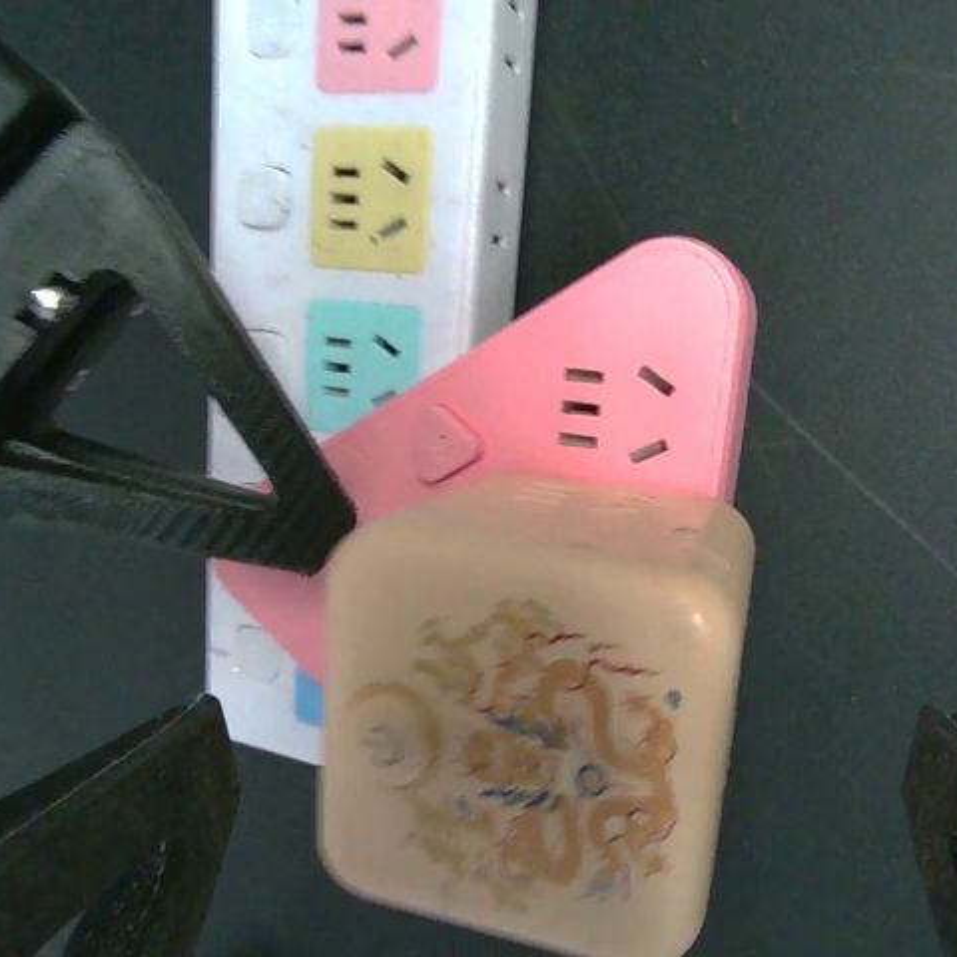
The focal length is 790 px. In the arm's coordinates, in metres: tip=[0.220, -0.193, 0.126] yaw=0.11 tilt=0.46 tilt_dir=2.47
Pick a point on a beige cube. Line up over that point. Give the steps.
Beige cube: at (535, 728)
Spot straight below the gripper: (583, 738)
Offset right in the picture ≈ -0.007 m
Offset up in the picture ≈ 0.000 m
Picture right, in the arm's axes = (cos(yaw), sin(yaw)) = (cos(0.11), sin(0.11)) = (0.994, 0.110)
Picture up, in the arm's axes = (-sin(yaw), cos(yaw)) = (-0.110, 0.994)
Move = offset right × picture right + offset up × picture up = -0.007 × (0.994, 0.110) + 0.000 × (-0.110, 0.994) = (-0.007, -0.001) m
New position = tip + move = (0.220, -0.193) + (-0.007, -0.001) = (0.213, -0.194) m
Distance to move = √((-0.007)² + (-0.001)²) = 0.007 m
Lined up to begin with (within 0.02 m)? 0.007 < 0.02, so yes
